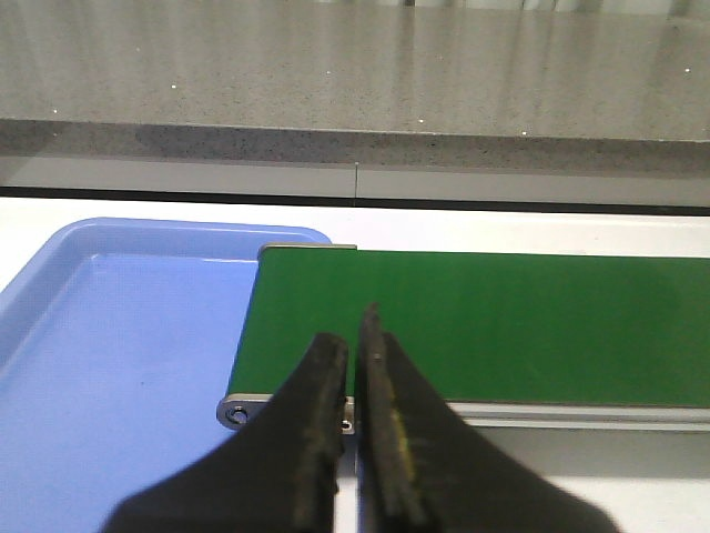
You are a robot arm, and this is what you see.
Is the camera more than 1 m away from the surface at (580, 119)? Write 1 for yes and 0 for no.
0
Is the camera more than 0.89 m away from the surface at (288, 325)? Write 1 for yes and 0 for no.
0
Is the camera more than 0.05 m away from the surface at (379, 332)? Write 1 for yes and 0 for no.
1
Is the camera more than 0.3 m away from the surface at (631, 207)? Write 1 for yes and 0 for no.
1
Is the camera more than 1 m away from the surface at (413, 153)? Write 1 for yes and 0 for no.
0
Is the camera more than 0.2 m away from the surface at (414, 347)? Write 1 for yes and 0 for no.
1
